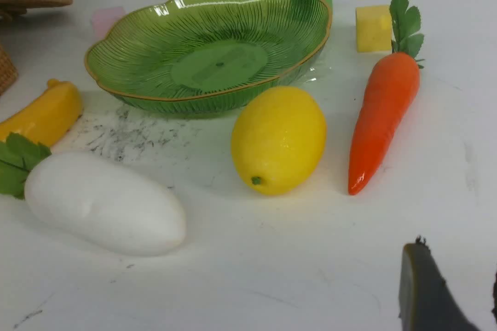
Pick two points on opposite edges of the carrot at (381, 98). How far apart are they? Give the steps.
Actual size: about 3.6 cm
Opposite edges: (364, 93), (409, 106)
Apparent size = sqrt((409 - 364)^2 + (106 - 93)^2) = 47 px
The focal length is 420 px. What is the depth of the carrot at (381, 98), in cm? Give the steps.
Depth = focal length * actual size / apparent size = 420 * 3.6 / 47 = 32.2 cm
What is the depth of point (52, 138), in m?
0.371
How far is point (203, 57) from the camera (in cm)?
46.7
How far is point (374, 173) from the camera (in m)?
0.307
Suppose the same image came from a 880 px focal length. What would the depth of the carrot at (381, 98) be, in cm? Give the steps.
Depth = focal length * actual size / apparent size = 880 * 3.6 / 47 = 67.4 cm
